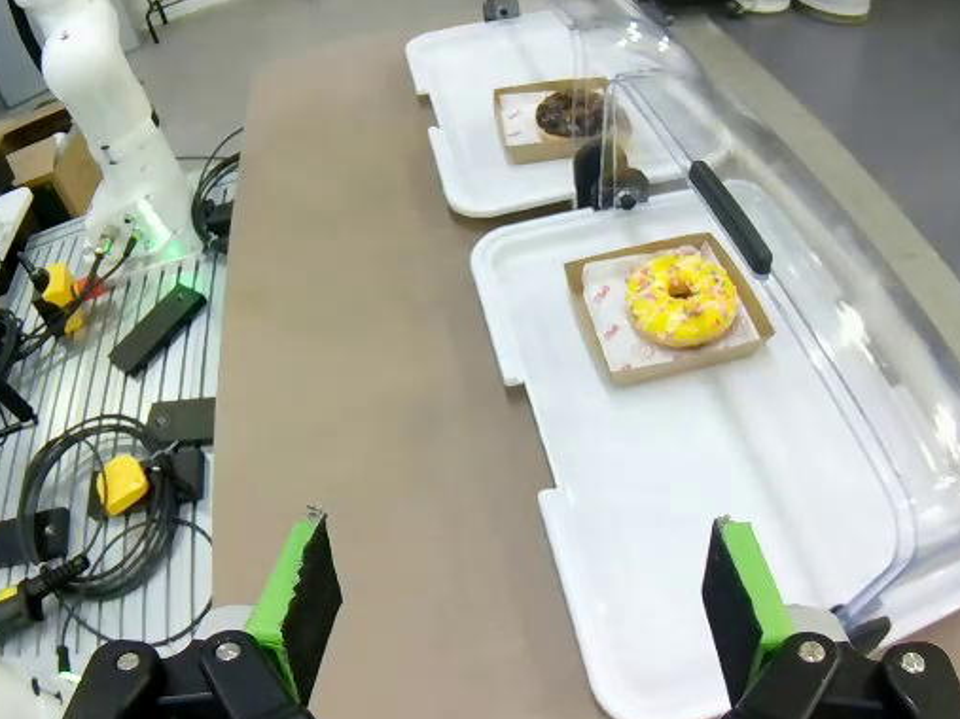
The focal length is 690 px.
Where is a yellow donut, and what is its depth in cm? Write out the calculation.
Location: (684, 303)
Edges: (627, 299), (737, 299)
Size in the image = 737 - 627 = 110 px
Actual size ≈ 9.3 cm
Depth = focal length * actual size / size in the image = 690 * 9.3 / 110 = 58.3 cm
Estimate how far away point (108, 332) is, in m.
0.89
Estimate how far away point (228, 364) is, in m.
0.62
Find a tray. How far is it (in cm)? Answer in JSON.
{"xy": [767, 424], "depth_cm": 50.1}
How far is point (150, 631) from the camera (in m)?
0.61
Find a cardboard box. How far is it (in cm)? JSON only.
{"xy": [712, 354], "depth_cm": 52.9}
